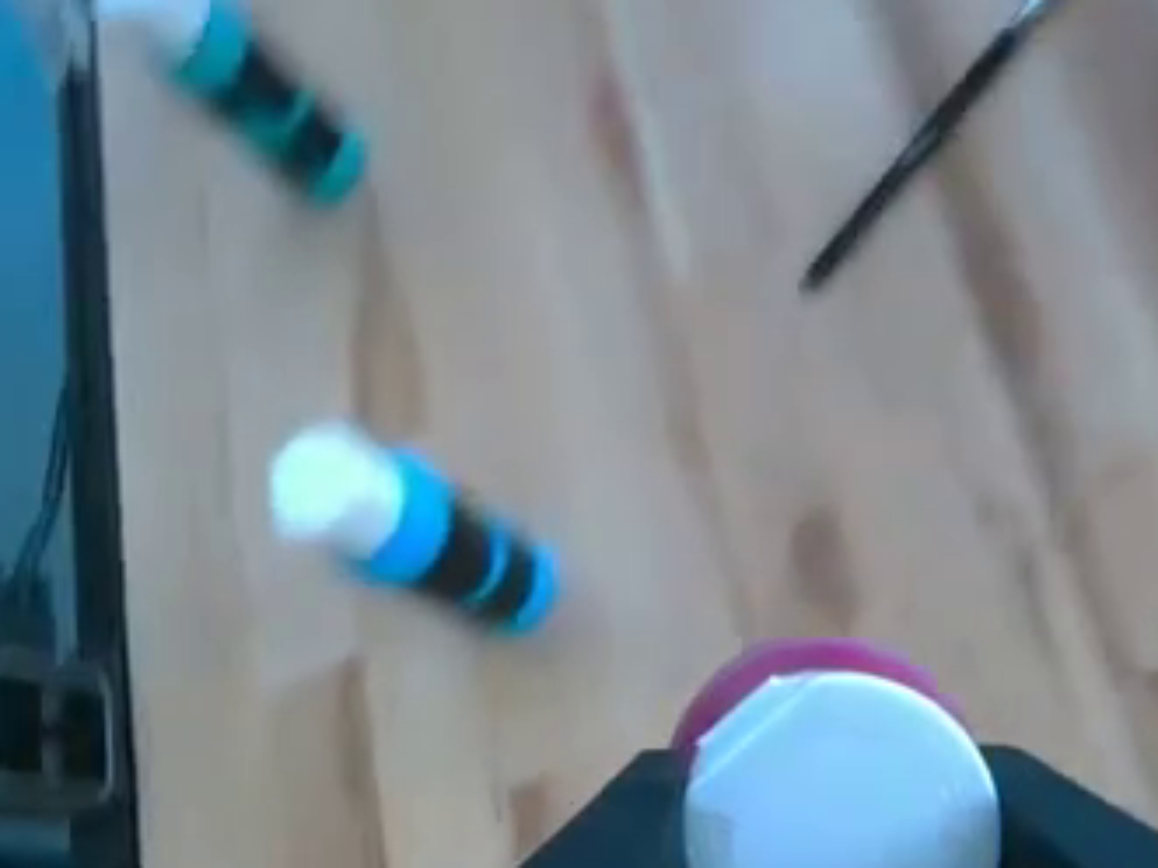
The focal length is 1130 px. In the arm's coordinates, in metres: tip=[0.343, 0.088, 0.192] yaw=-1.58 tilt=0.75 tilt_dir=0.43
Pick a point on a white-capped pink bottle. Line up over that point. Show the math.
White-capped pink bottle: at (841, 824)
Spot straight below the gripper: (843, 785)
Error right in the picture ≈ 0.004 m
Error up in the picture ≈ -0.005 m
Picture right, in the arm's axes = (cos(yaw), sin(yaw)) = (cos(-1.58), sin(-1.58)) = (-0.009, -1.000)
Picture up, in the arm's axes = (-sin(yaw), cos(yaw)) = (1.000, -0.009)
Move = error right * picture right + error up * picture up = 0.004 * (-0.009, -1.000) + (-0.005) * (1.000, -0.009) = (-0.005, -0.004) m
Goal = tip + move = (0.343, 0.088) + (-0.005, -0.004) = (0.338, 0.084) m
Length of the move = sqrt((-0.005)^2 + (-0.004)^2) = 0.006 m
Lined up to begin with (within 0.02 m)? 0.006 < 0.02, so yes
